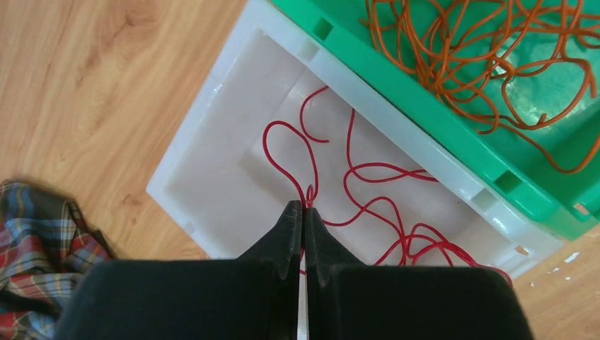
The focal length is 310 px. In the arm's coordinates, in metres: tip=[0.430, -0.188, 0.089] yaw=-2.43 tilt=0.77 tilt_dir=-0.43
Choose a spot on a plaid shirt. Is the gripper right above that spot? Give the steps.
Plaid shirt: at (51, 249)
Going straight down, the gripper lands at: (342, 183)
Gap right in the picture ≈ -0.284 m
Gap up in the picture ≈ -0.089 m
Picture right, in the arm's axes = (cos(yaw), sin(yaw)) = (cos(-2.43), sin(-2.43)) = (-0.757, -0.653)
Picture up, in the arm's axes = (-sin(yaw), cos(yaw)) = (0.653, -0.757)
Move = gap right · picture right + gap up · picture up = -0.284 · (-0.757, -0.653) + (-0.089) · (0.653, -0.757) = (0.157, 0.253) m
New position = tip + move = (0.430, -0.188) + (0.157, 0.253) = (0.587, 0.065) m
Distance to move = √(0.157² + 0.253²) = 0.298 m
Lined up (within 0.02 m)? 0.298 ≥ 0.02, so no
